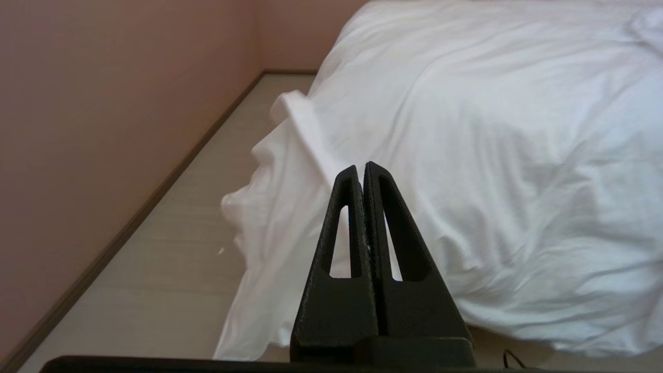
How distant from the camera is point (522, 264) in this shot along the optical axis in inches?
20.63

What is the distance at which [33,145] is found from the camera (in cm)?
79.0

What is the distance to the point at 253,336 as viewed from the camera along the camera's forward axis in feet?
1.846

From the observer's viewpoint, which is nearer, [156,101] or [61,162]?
[61,162]

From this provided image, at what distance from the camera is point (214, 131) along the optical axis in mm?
1794

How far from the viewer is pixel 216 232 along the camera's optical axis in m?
1.145

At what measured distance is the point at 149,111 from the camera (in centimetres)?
123.1

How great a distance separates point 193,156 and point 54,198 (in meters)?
0.737

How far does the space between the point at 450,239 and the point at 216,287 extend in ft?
2.342

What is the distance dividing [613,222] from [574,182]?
3.27 inches

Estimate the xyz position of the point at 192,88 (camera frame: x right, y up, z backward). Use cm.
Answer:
(-65.0, 47.2, -155.4)

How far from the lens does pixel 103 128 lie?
3.307ft

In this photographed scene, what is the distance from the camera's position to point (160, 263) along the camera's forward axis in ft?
3.357

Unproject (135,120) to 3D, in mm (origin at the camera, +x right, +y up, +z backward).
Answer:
(-680, 242, -1153)

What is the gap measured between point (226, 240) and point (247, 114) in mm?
1118

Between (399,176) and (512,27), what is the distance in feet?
2.498

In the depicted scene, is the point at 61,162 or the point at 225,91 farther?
the point at 225,91

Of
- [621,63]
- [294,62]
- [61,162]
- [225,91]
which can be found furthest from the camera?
[294,62]

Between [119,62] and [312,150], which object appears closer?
[312,150]

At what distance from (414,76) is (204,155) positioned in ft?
4.201

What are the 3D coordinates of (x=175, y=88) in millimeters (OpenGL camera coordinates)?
(-661, 428, -1402)

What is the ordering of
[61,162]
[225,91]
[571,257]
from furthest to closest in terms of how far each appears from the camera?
[225,91] > [61,162] > [571,257]

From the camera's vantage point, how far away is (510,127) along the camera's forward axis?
0.502 metres
